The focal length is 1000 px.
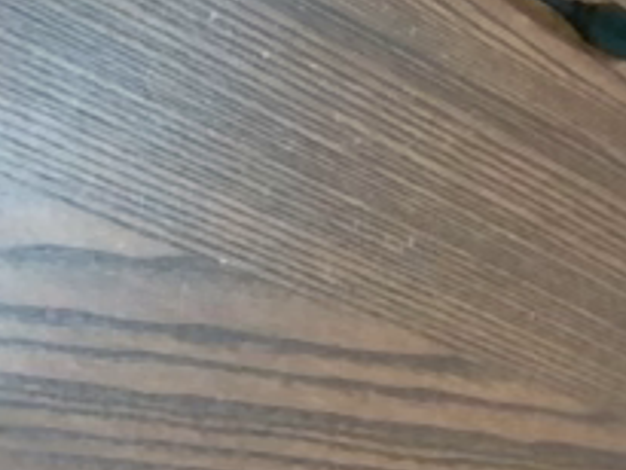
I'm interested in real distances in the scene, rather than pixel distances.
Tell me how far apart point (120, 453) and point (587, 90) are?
0.214m

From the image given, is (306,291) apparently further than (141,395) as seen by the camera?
Yes

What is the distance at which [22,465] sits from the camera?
0.878ft

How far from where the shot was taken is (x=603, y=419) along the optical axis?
1.231 feet

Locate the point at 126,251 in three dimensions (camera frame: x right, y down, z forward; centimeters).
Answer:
(-5.4, 0.5, 28.3)

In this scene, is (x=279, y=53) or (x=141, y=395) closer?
(x=141, y=395)

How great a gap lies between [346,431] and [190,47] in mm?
130

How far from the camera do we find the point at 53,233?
10.75 inches

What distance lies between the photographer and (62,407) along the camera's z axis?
0.273 metres

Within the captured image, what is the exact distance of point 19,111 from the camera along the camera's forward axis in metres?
0.269

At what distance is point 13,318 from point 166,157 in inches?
2.53

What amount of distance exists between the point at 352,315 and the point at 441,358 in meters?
0.038

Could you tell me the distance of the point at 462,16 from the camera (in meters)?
0.344

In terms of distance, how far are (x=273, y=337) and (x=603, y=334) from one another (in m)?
0.138

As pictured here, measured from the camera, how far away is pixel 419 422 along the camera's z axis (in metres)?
0.334

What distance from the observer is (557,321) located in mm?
364

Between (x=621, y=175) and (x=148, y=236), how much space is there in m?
0.189

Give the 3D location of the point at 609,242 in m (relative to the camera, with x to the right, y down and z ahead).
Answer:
(0.109, 0.003, 0.377)

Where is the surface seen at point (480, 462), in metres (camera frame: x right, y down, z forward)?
(0.057, 0.079, 0.346)

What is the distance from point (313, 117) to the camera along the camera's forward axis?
1.033 ft
